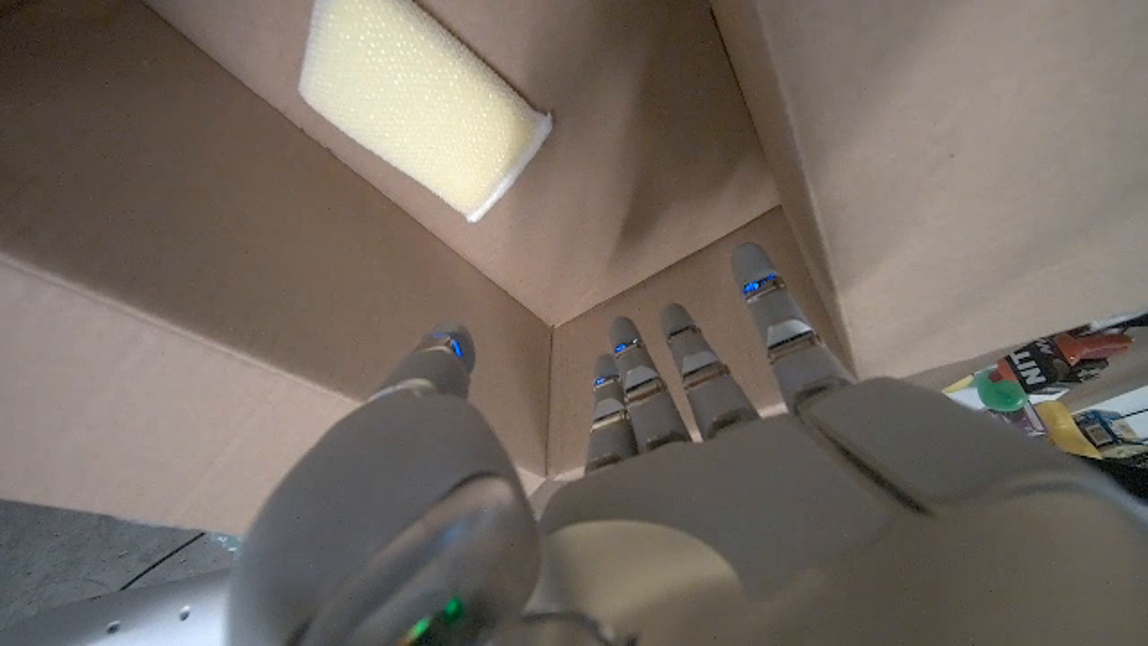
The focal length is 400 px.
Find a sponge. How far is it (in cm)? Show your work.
Position in the image: (426, 99)
Endpoints: (368, 150), (456, 37)
Size in pixels = sqrt((456 - 368)^2 + (150 - 37)^2) = 143 px
True size ≈ 7.7 cm
Distance = focal length * true size / size in pixels = 400 * 7.7 / 143 = 21.5 cm
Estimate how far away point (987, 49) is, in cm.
8.3
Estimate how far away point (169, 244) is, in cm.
15.9
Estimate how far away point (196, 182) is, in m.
0.174
